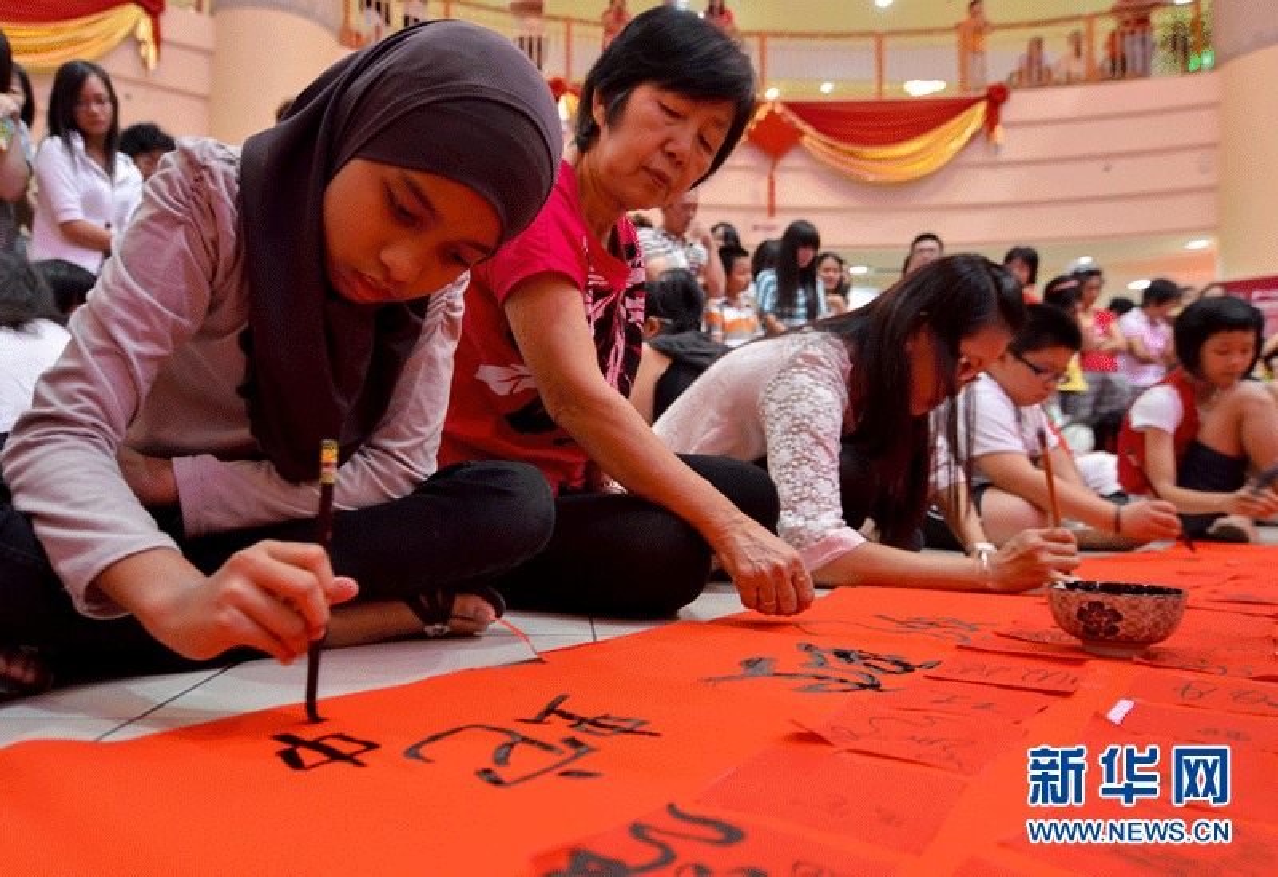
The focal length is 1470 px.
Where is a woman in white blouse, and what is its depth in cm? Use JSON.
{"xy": [871, 428], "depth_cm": 211.4}
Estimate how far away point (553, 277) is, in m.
1.727
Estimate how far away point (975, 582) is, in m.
1.974
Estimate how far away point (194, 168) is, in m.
1.347
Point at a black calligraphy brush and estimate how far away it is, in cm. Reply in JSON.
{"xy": [326, 545], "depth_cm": 117.4}
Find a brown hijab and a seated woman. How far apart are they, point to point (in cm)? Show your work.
Brown hijab: at (281, 219), depth ≈ 134.8 cm
Seated woman: at (593, 347), depth ≈ 174.5 cm
Offset across the image ≈ 28.9 cm
Depth offset = 174.5 - 134.8 = 39.7 cm
Straight-line distance = sqrt(offset across the image^2 + depth offset^2) = sqrt(28.9^2 + 39.7^2) = 49.1 cm
